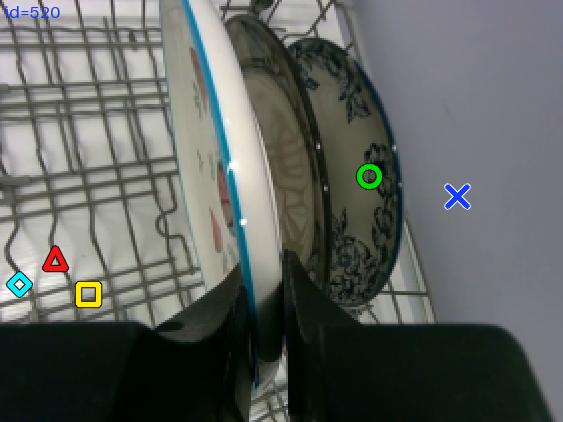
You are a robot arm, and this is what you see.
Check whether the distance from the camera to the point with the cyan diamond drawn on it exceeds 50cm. No
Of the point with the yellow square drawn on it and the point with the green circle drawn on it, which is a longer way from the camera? The point with the yellow square drawn on it
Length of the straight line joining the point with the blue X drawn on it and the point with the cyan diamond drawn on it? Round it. Approximately 46cm
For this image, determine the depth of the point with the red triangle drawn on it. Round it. Approximately 30cm
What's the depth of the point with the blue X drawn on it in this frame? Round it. Approximately 42cm
